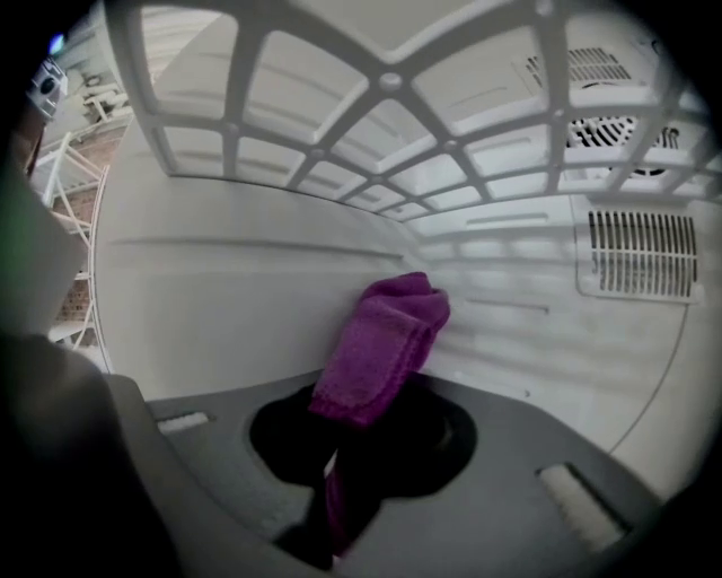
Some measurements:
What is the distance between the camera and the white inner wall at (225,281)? Maybe 6.1 centimeters.
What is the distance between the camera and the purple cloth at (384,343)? Maybe 8.0 centimeters.
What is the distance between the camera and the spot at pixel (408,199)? Maybe 8.9 centimeters.
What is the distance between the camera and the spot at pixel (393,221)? Maybe 12.3 centimeters.
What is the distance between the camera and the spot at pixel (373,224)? Maybe 11.2 centimeters.
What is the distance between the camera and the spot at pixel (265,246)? Maybe 7.2 centimeters.
